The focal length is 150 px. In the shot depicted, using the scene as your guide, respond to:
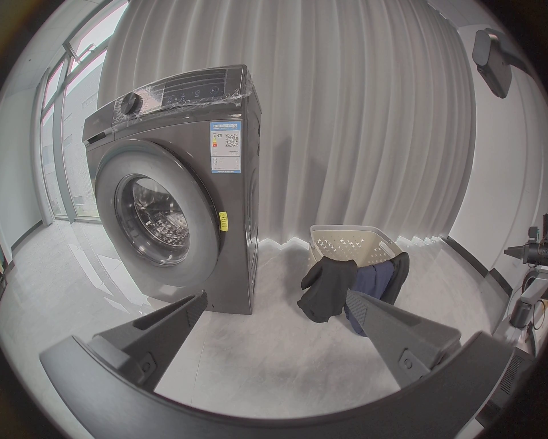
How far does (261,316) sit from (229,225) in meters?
0.482

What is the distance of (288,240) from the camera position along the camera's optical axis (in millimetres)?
1104

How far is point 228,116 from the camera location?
259 millimetres

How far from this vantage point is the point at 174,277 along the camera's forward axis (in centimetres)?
43.9

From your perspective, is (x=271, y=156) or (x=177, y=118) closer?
(x=177, y=118)

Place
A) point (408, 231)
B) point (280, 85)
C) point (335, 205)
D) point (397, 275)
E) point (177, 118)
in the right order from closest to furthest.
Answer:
1. point (177, 118)
2. point (397, 275)
3. point (280, 85)
4. point (335, 205)
5. point (408, 231)

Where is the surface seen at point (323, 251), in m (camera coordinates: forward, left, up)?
(0.709, -0.246, -0.160)

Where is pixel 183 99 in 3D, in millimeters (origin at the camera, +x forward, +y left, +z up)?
(226, 190, 253)

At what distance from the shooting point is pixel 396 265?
0.428 meters

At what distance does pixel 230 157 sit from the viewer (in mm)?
298

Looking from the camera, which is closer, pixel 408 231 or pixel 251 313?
pixel 251 313

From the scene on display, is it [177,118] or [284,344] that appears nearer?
[177,118]

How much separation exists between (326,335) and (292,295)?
10.23 inches

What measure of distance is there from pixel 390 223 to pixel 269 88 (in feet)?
4.481

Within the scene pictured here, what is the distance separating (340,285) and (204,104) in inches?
23.31

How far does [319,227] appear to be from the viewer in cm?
64.6

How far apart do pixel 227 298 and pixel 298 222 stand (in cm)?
72.3

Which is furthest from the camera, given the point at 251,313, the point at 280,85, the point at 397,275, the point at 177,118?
the point at 280,85

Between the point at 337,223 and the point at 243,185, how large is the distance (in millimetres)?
853

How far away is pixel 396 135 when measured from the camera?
74.1 cm

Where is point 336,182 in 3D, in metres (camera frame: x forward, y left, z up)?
(0.917, -0.409, 0.241)

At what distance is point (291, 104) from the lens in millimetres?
658

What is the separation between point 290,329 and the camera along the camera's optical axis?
0.544 meters
